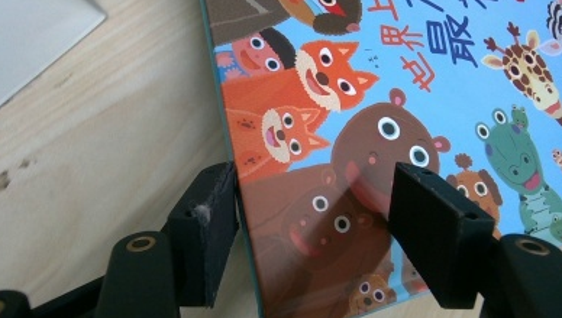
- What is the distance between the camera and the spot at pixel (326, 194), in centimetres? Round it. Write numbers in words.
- eleven centimetres
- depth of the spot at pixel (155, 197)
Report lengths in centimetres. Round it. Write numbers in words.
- twelve centimetres
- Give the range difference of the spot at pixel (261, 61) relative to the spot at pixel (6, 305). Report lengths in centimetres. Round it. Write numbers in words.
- seven centimetres
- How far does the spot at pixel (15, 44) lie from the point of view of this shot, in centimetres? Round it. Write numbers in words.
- twelve centimetres
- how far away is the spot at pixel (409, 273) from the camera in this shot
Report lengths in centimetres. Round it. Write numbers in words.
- eleven centimetres
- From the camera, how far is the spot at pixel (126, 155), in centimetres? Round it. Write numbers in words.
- thirteen centimetres
